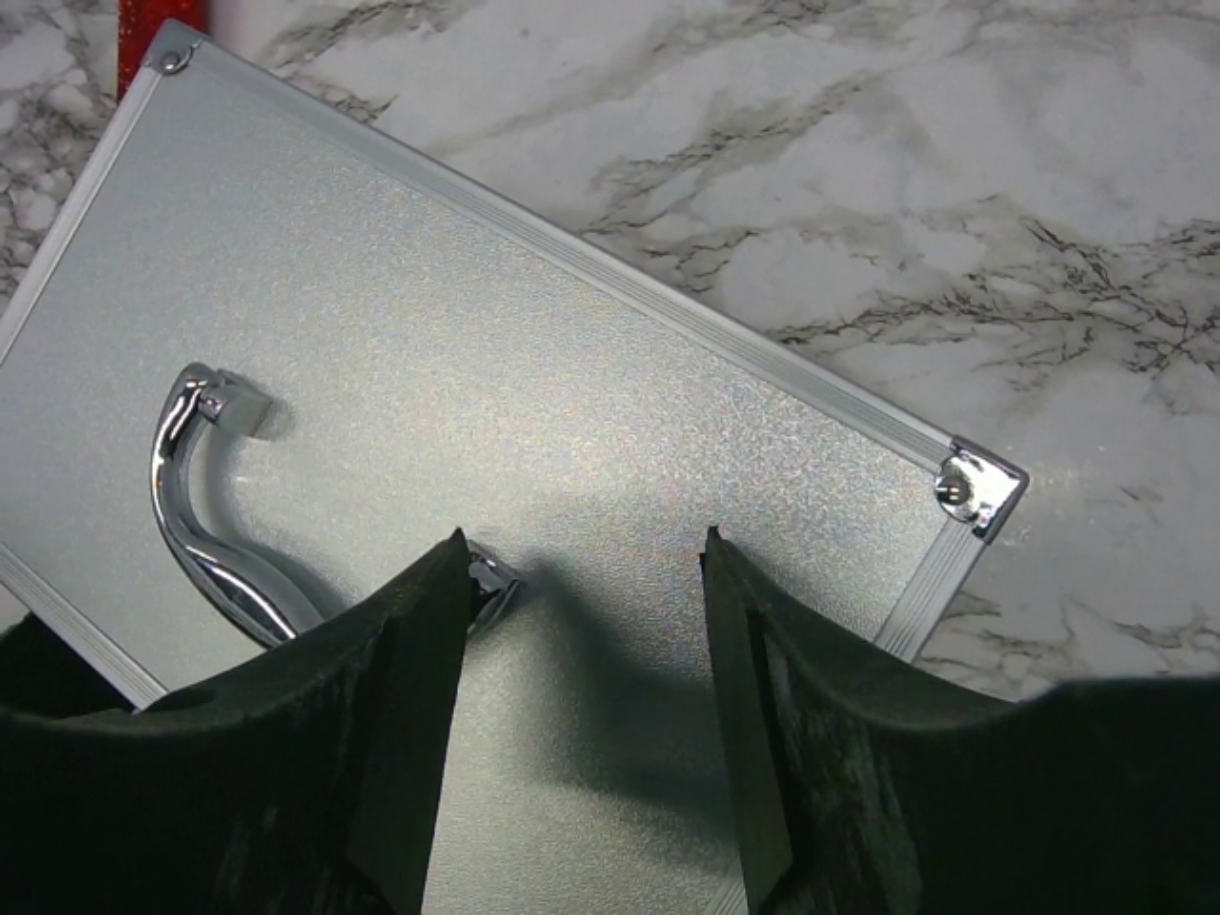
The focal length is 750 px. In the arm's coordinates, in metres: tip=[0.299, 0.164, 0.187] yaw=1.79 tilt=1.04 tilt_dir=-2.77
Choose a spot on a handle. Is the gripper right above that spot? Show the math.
Handle: at (243, 586)
Where the gripper would land: (595, 561)
Gap right in the picture ~ -0.084 m
Gap up in the picture ~ -0.005 m
Picture right, in the arm's axes = (cos(yaw), sin(yaw)) = (cos(1.79), sin(1.79)) = (-0.217, 0.976)
Picture up, in the arm's axes = (-sin(yaw), cos(yaw)) = (-0.976, -0.217)
Move = gap right * picture right + gap up * picture up = -0.084 * (-0.217, 0.976) + (-0.005) * (-0.976, -0.217) = (0.023, -0.081) m
Goal = tip + move = (0.299, 0.164) + (0.023, -0.081) = (0.322, 0.083) m
Distance to move = sqrt(0.023**2 + (-0.081)**2) = 0.084 m
Lined up (within 0.02 m)? 0.084 >= 0.02, so no
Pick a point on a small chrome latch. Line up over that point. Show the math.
Small chrome latch: at (980, 487)
Where the gripper would land: (595, 561)
Gap right in the picture ~ 0.073 m
Gap up in the picture ~ 0.011 m
Picture right, in the arm's axes = (cos(yaw), sin(yaw)) = (cos(1.79), sin(1.79)) = (-0.217, 0.976)
Picture up, in the arm's axes = (-sin(yaw), cos(yaw)) = (-0.976, -0.217)
Move = gap right * picture right + gap up * picture up = 0.073 * (-0.217, 0.976) + 0.011 * (-0.976, -0.217) = (-0.027, 0.069) m
Goal = tip + move = (0.299, 0.164) + (-0.027, 0.069) = (0.272, 0.233) m
Distance to move = sqrt((-0.027)**2 + 0.069**2) = 0.074 m
Lined up to begin with (within 0.02 m)? 0.074 >= 0.02, so no
